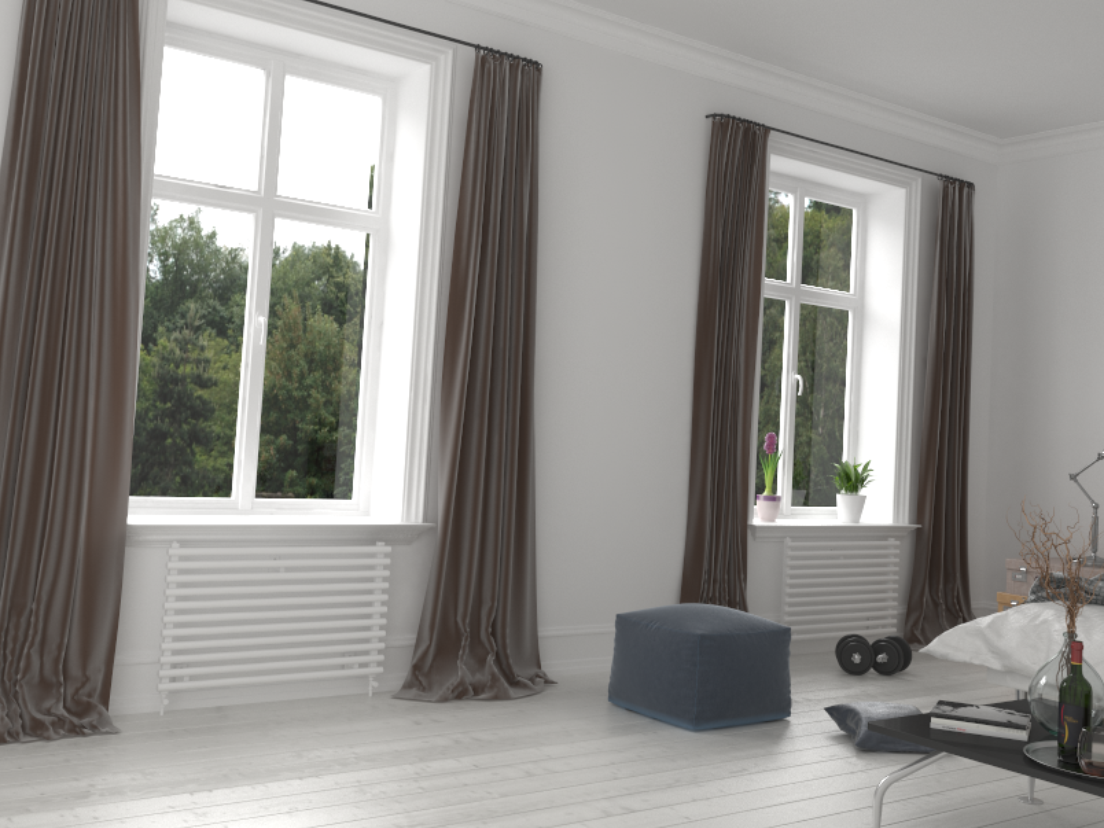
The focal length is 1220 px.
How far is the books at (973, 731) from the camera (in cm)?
344.5
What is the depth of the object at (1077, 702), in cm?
312.7
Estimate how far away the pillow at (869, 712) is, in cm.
453.6
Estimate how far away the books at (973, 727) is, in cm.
344.9
